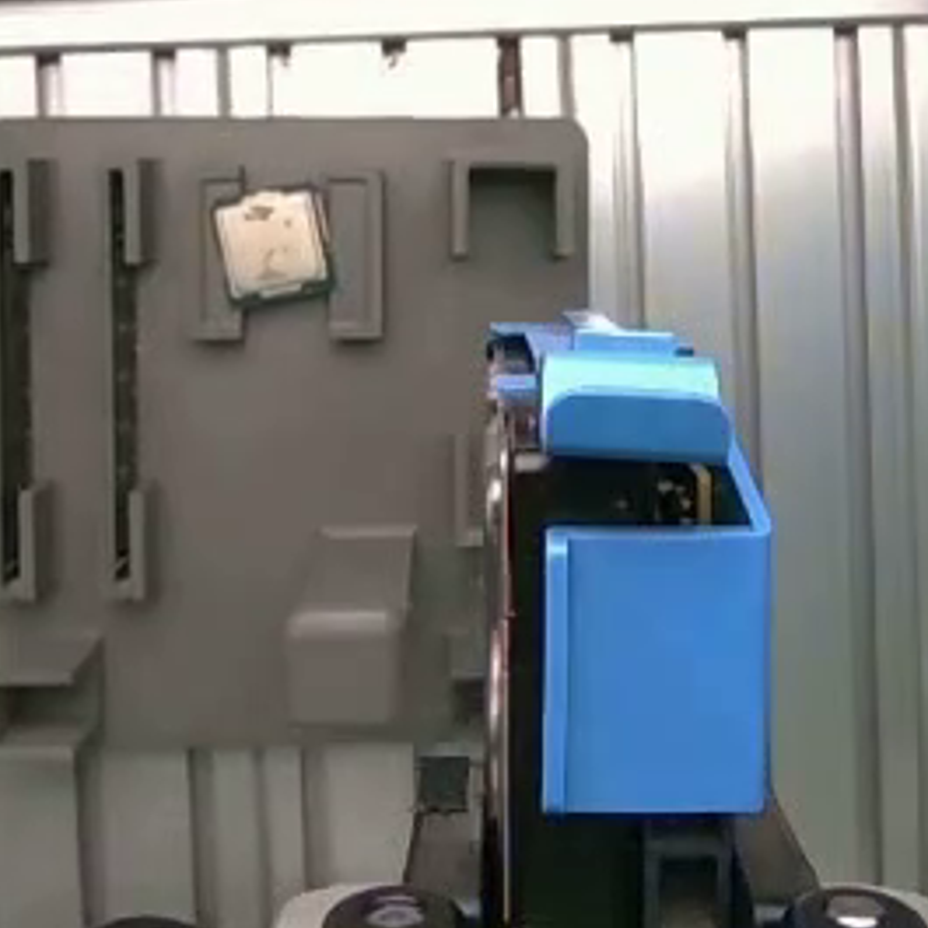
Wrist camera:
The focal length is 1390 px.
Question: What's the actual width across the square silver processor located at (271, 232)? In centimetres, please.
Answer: Maybe 3.6 centimetres.

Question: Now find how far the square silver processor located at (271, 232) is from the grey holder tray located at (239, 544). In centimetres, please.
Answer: Just about 10.9 centimetres.

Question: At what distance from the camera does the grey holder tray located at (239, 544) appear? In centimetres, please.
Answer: I'd say 47.8 centimetres.

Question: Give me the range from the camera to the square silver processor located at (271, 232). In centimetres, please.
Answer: Looks like 46.3 centimetres.

